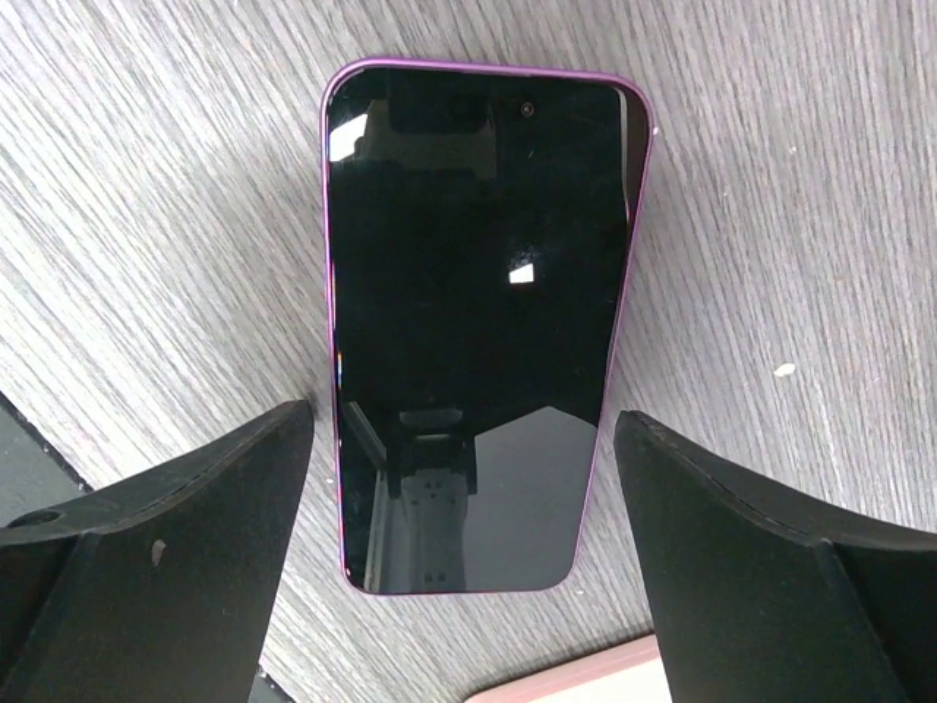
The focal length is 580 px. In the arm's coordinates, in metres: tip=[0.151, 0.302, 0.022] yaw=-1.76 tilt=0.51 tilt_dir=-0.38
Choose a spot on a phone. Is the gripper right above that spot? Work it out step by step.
Phone: at (483, 183)
Going straight down, the gripper lands at: (459, 418)
Offset right in the image ≈ 0.005 m
Offset up in the image ≈ 0.059 m
Image right, in the arm's axes = (cos(yaw), sin(yaw)) = (cos(-1.76), sin(-1.76)) = (-0.188, -0.982)
Image up, in the arm's axes = (-sin(yaw), cos(yaw)) = (0.982, -0.188)
Move = offset right × image right + offset up × image up = 0.005 × (-0.188, -0.982) + 0.059 × (0.982, -0.188) = (0.057, -0.016) m
Goal = tip + move = (0.151, 0.302) + (0.057, -0.016) = (0.208, 0.286) m
Distance to move = √(0.057² + (-0.016)²) = 0.059 m
Lined up (within 0.02 m)? 0.059 ≥ 0.02, so no
